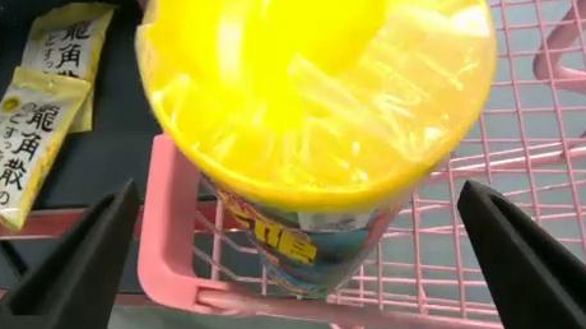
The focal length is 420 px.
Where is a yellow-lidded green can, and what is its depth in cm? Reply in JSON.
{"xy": [317, 106], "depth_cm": 7.2}
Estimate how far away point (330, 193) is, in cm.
7.1
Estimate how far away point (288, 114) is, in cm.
7.3
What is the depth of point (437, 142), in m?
0.069
